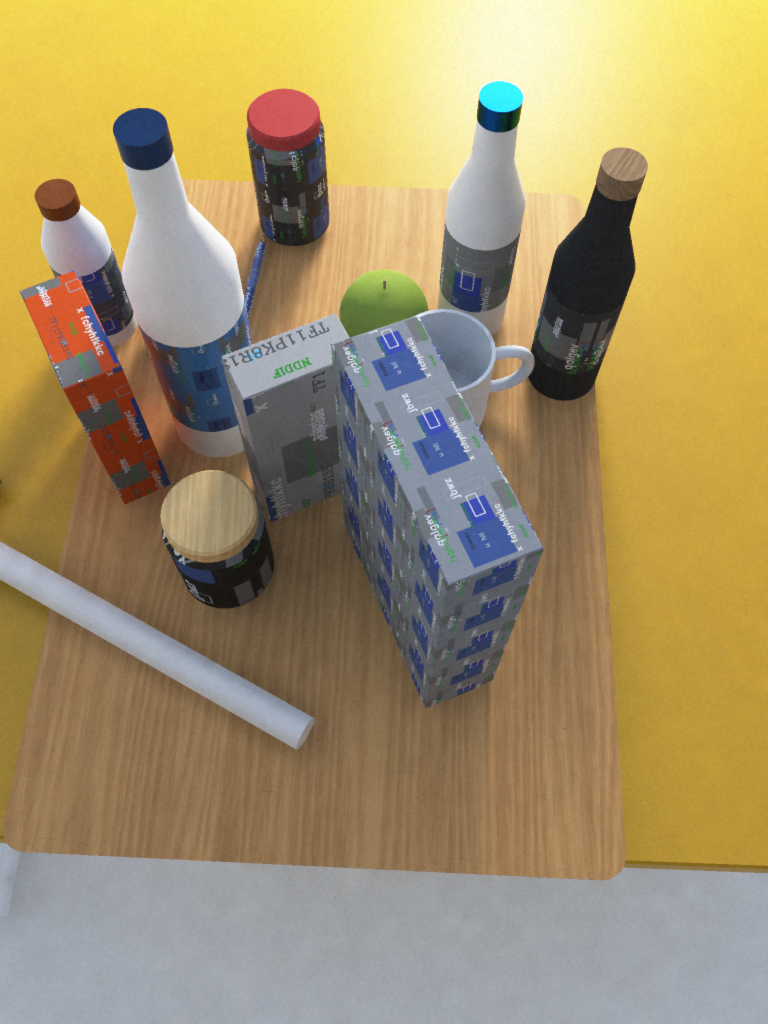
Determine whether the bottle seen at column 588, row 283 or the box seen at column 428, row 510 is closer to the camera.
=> The box
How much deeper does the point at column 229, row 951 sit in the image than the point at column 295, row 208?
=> 632 mm
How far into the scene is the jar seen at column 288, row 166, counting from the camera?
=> 778 mm
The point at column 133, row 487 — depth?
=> 735 mm
